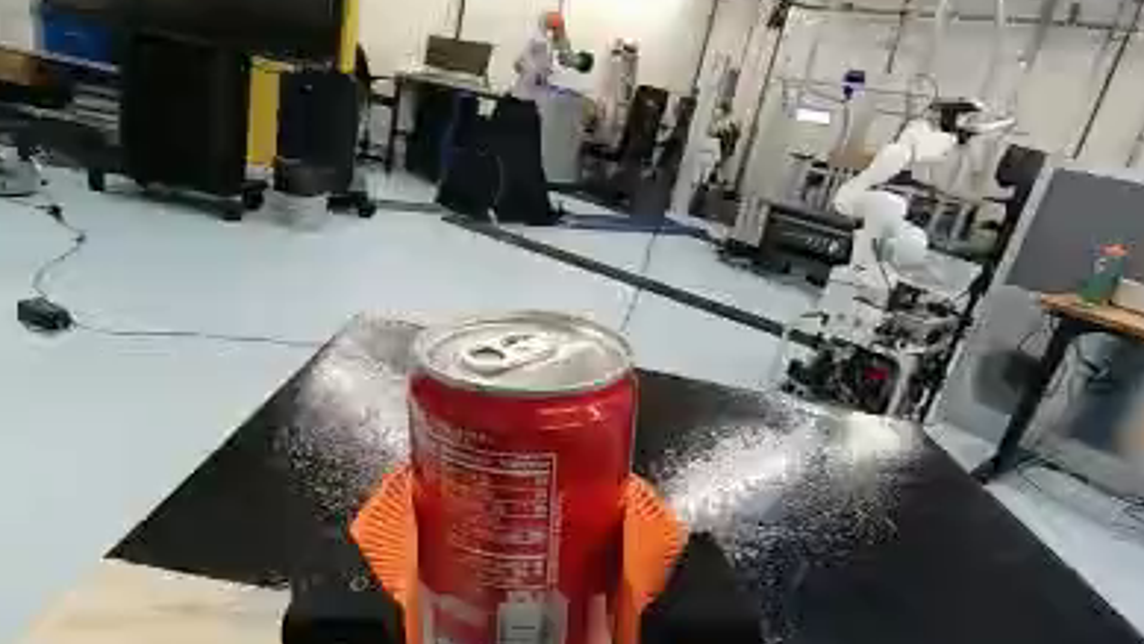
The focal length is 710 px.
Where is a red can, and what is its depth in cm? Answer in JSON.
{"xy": [542, 613], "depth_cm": 18.0}
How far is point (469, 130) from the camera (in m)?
6.197
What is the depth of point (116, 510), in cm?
147.5
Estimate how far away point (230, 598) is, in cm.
26.6
